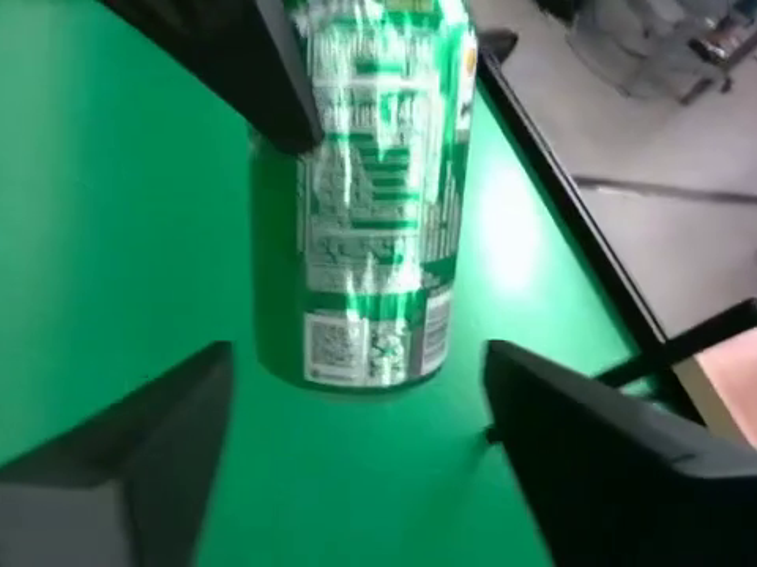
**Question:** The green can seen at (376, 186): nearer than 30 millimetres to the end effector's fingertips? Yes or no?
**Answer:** No

